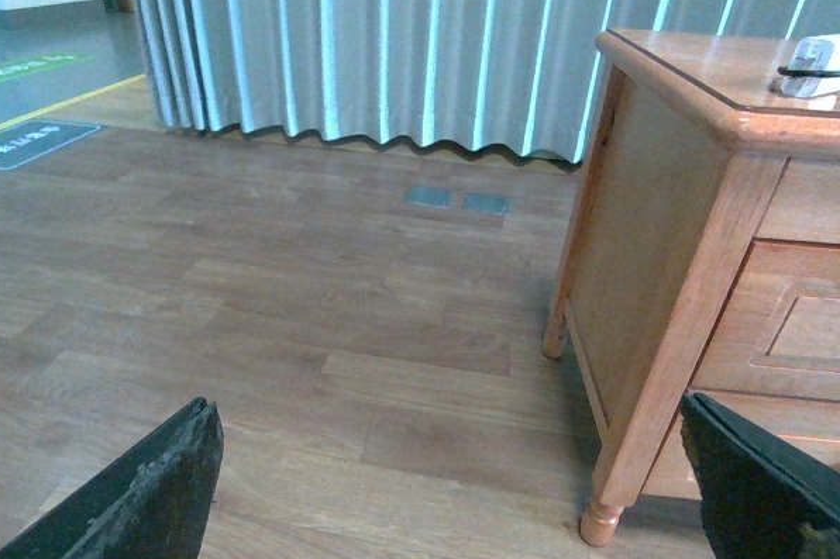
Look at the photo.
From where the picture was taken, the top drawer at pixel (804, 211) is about 410mm away.
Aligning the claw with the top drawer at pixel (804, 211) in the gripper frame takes 297mm right and 77mm down.
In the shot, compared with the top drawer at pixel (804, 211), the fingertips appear lower.
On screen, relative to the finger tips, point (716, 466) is lower.
